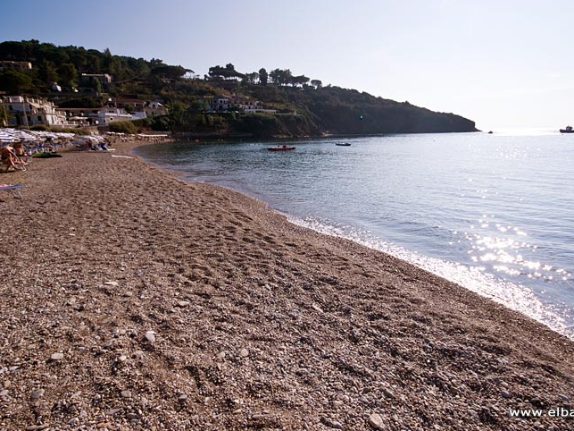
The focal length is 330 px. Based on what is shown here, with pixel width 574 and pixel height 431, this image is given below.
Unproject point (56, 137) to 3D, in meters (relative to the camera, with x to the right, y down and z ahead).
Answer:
(-29.69, -10.07, 43.53)

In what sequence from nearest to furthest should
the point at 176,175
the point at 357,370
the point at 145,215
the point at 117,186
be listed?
1. the point at 357,370
2. the point at 145,215
3. the point at 117,186
4. the point at 176,175

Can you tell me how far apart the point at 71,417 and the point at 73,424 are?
0.12 meters

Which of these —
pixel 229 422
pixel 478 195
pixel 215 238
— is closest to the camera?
pixel 229 422

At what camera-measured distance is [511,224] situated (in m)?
14.3

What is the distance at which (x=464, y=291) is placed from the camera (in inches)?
310

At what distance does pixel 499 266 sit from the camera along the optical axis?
9846mm

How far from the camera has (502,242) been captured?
11.9m

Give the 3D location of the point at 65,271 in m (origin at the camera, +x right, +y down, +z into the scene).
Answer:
(-4.49, 1.14, 6.82)

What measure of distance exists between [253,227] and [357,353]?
719 cm

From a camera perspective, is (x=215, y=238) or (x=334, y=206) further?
(x=334, y=206)

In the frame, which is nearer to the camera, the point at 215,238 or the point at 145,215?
the point at 215,238

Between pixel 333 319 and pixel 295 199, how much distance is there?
1413 centimetres

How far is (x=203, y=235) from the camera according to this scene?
32.4ft

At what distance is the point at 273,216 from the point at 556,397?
36.9ft

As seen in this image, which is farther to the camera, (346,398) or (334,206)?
(334,206)

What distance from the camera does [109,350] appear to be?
4.43 metres

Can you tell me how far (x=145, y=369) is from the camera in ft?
13.5

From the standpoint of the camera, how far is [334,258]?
8984 millimetres

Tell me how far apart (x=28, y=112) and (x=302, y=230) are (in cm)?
7894

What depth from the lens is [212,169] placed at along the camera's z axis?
3386 cm

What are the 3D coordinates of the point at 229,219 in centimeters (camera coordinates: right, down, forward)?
(-209, 15, 1215)

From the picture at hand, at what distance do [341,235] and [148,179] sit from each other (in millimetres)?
13501
